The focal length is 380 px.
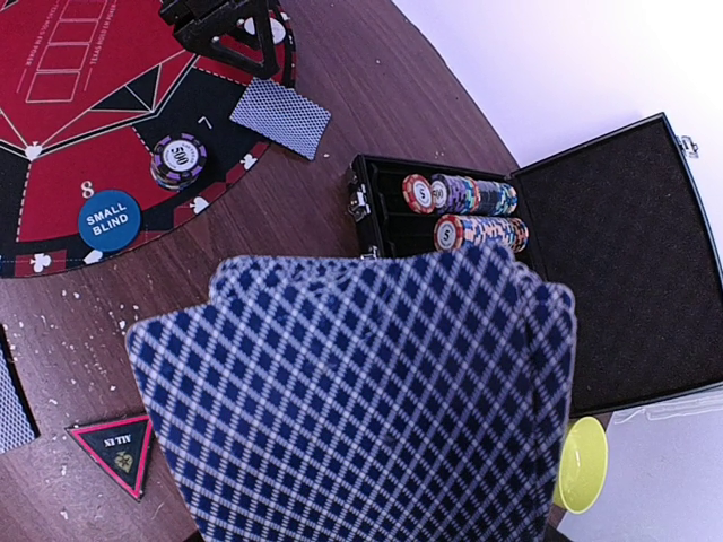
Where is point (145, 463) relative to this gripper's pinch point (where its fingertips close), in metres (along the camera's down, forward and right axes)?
(0.072, 0.105, -0.145)

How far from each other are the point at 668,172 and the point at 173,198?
0.474 metres

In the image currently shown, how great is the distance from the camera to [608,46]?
1.170 feet

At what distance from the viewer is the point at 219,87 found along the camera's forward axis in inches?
12.18

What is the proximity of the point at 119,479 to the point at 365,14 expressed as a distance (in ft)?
1.905

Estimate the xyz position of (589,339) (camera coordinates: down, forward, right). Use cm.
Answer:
(8.0, 37.1, 24.6)

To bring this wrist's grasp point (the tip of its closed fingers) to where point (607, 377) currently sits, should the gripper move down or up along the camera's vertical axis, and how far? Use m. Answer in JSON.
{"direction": "down", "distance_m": 0.067}

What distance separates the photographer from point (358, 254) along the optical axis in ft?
1.101

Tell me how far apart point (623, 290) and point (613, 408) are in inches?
5.07

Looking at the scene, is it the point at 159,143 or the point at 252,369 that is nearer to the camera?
the point at 252,369

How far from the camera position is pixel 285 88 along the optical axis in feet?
1.125

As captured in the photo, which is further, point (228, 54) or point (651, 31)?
point (651, 31)

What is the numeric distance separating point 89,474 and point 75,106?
0.283 m

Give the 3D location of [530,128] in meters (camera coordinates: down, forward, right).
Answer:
(-0.197, 0.485, 0.231)

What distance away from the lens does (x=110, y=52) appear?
10.28 inches

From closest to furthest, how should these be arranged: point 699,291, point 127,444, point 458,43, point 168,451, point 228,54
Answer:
point 168,451, point 127,444, point 228,54, point 699,291, point 458,43

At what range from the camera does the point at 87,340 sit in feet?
0.684

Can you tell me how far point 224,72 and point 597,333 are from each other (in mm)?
469

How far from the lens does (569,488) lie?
14.23 inches

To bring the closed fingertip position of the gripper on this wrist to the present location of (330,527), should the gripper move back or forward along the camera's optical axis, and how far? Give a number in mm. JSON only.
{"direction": "back", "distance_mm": 35}

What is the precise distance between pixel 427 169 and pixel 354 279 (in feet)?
1.094

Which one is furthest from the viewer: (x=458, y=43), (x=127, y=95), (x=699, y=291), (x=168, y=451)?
(x=458, y=43)

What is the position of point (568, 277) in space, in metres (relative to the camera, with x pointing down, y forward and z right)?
(0.011, 0.389, 0.226)

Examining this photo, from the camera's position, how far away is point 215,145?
29.4cm

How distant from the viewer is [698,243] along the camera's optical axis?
293mm

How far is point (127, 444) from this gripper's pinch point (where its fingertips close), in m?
0.196

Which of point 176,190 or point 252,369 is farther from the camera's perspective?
point 176,190
